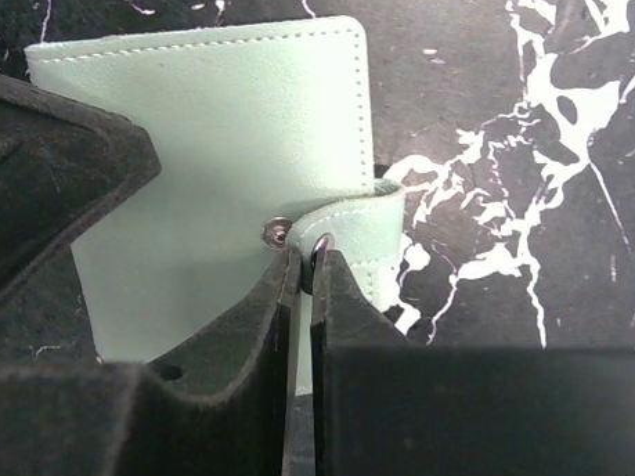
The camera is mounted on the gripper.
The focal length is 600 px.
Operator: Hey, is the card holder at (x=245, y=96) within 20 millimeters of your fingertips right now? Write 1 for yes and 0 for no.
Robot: 0
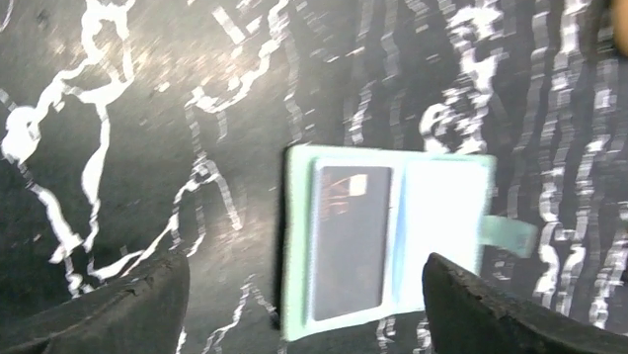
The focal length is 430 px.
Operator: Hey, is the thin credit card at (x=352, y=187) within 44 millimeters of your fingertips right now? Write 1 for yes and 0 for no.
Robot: 0
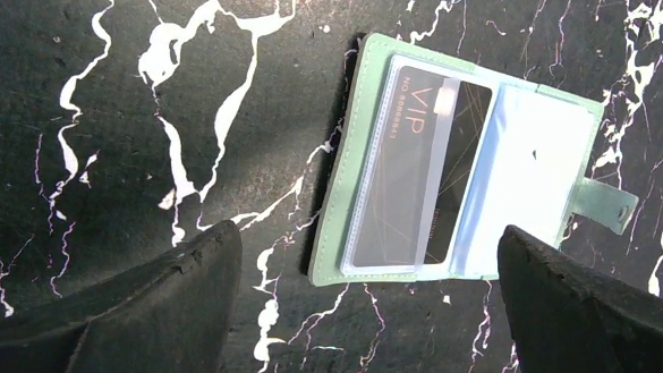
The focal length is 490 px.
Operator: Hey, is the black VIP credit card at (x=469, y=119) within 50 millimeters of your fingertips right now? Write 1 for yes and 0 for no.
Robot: 0
